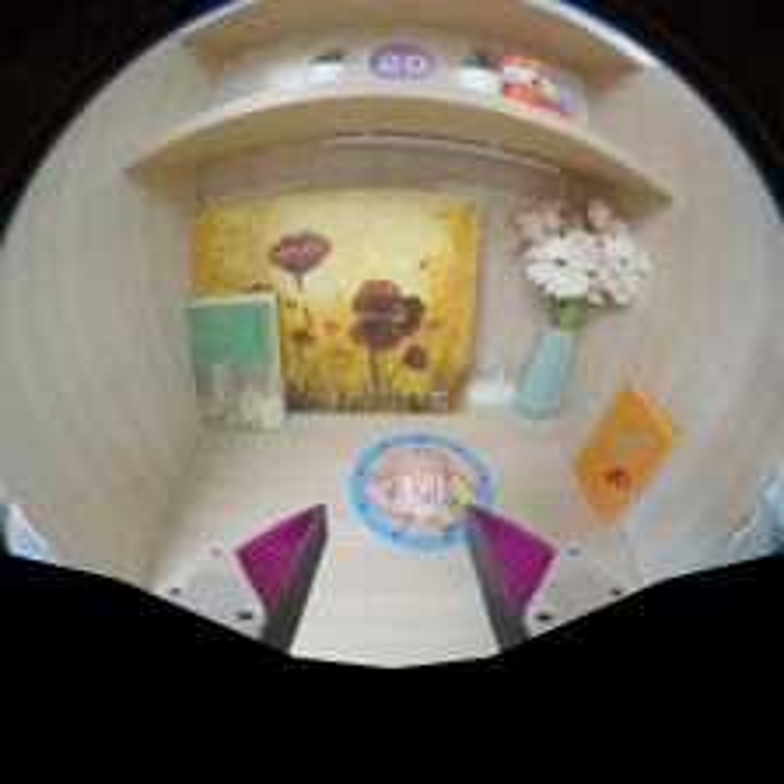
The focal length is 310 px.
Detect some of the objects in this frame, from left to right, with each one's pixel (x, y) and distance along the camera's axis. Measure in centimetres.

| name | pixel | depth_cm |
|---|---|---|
| green book | [236, 344] | 46.5 |
| yellow flower painting | [376, 288] | 47.5 |
| blue round coaster | [383, 523] | 39.8 |
| pink toy | [421, 477] | 41.9 |
| white power strip | [481, 390] | 61.7 |
| blue vase | [540, 386] | 51.9 |
| flower bouquet | [586, 260] | 34.8 |
| orange book | [635, 435] | 33.9 |

